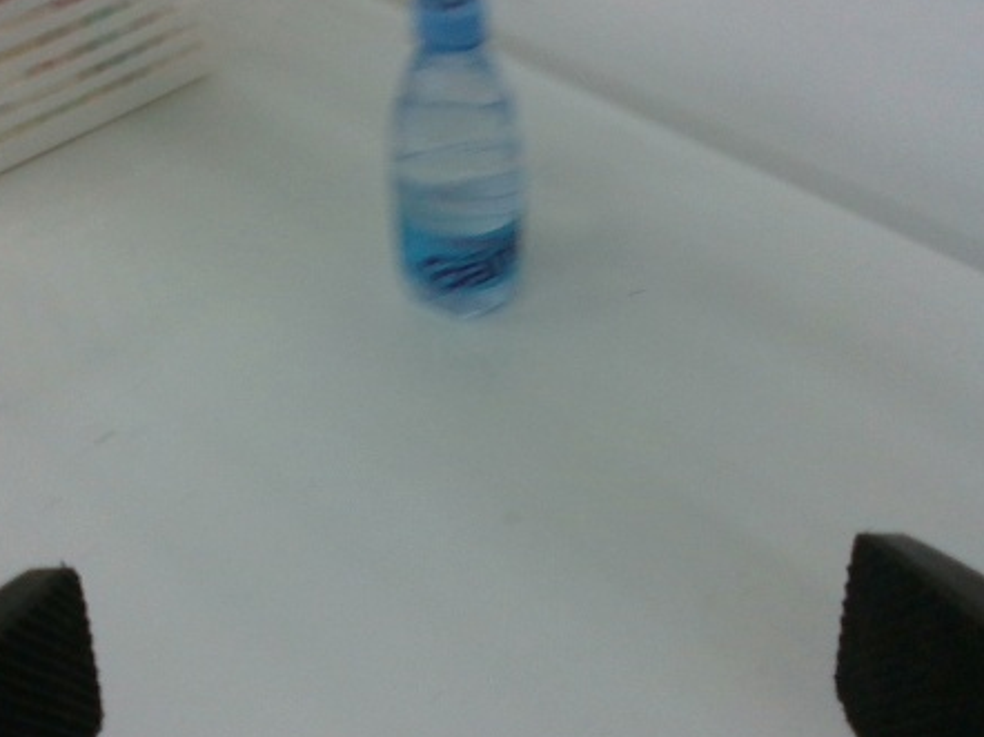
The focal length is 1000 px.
Q: how far are the fingertips from the bottle seen at 459,168?
(A) 64.2 centimetres
(B) 37.0 centimetres
Answer:
(B) 37.0 centimetres
